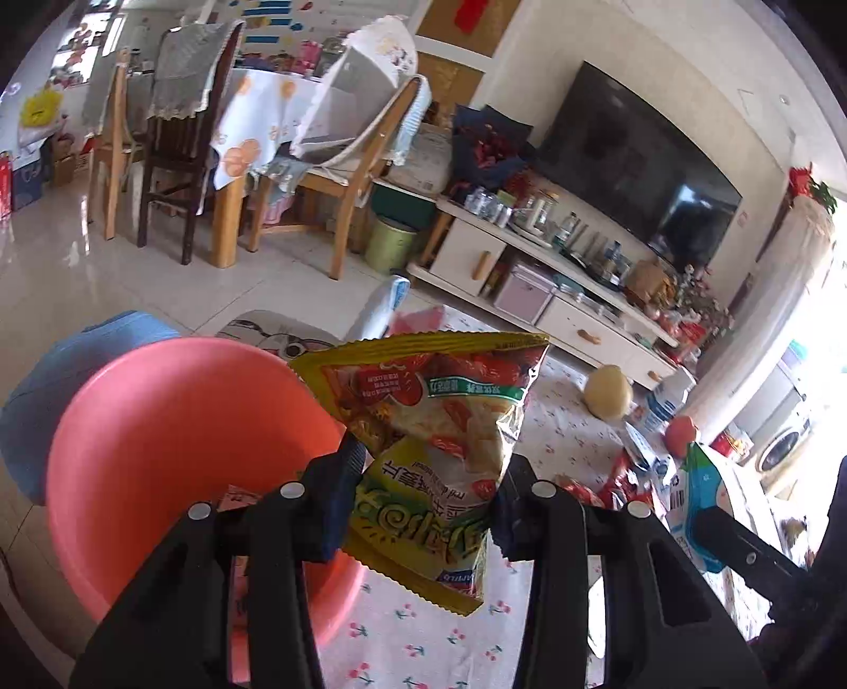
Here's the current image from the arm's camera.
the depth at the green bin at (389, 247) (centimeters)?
Looks like 145.0 cm.
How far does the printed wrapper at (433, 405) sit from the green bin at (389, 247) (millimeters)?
Roughly 1447 mm.
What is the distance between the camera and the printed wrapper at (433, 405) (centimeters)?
Close to 8.9 cm.
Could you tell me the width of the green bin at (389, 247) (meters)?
Something like 0.200 m.
